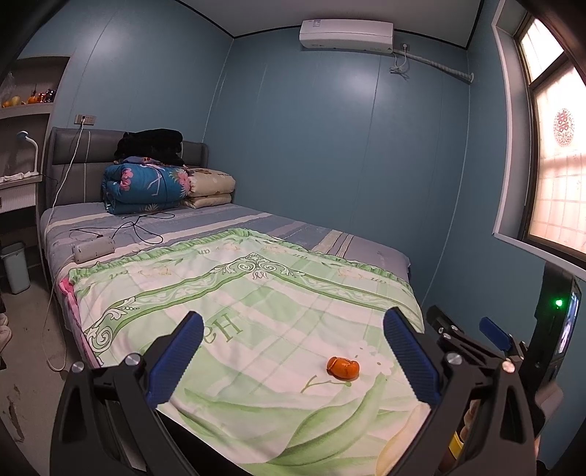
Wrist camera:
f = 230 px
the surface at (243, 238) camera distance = 111.5 cm
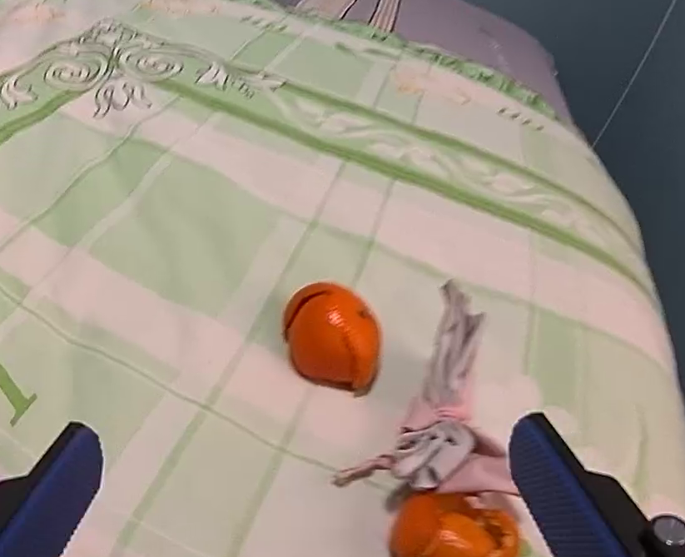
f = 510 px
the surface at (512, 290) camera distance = 36.9 cm
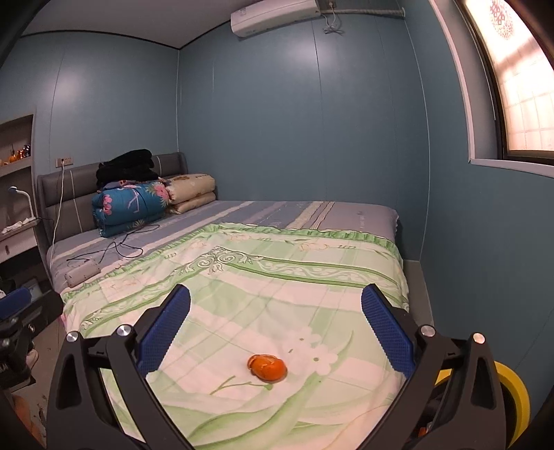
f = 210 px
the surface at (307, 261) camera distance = 67.9 cm
